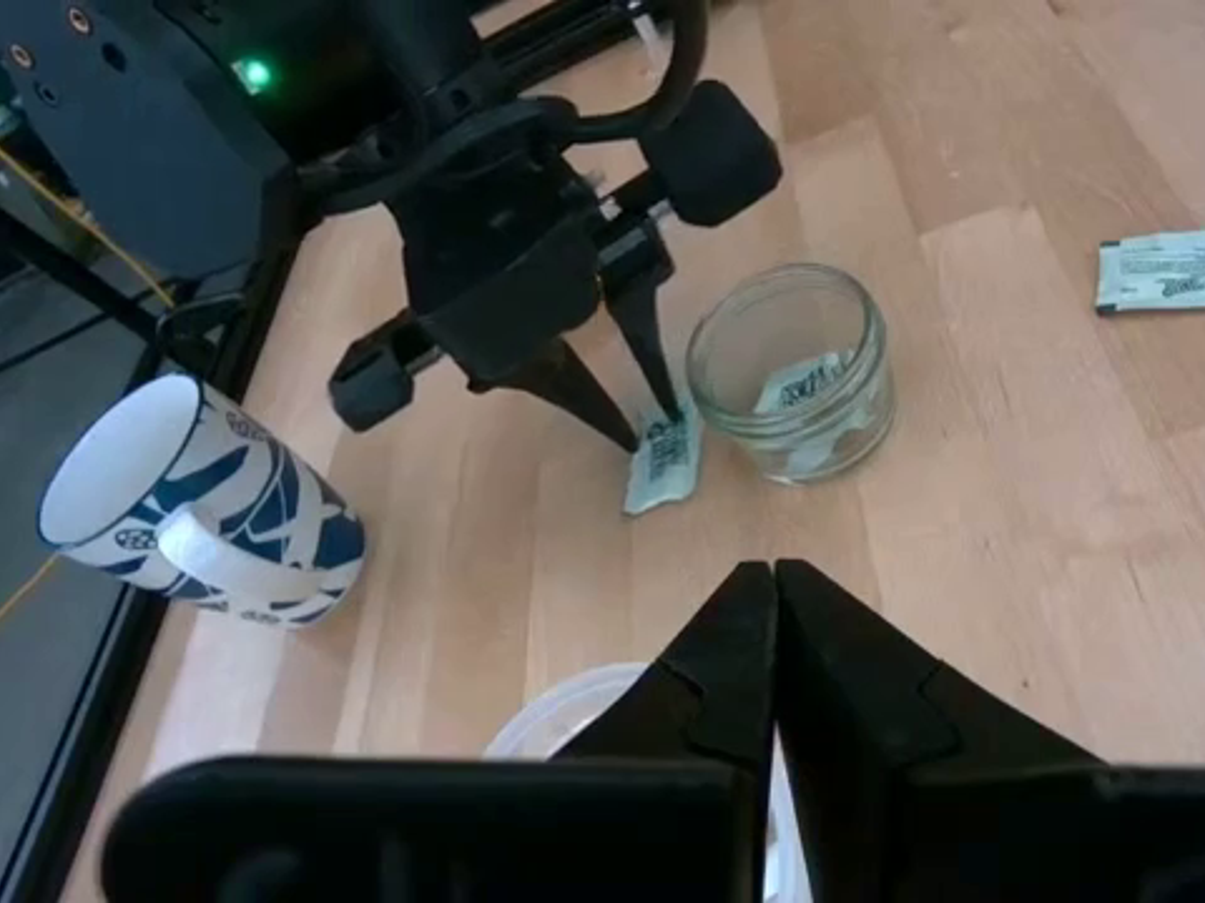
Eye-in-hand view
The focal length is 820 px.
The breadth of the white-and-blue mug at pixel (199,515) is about 8 centimeters.
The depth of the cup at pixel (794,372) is 32 centimeters.
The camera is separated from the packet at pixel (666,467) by 34 centimeters.
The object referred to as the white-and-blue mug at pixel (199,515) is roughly 13 centimeters long.
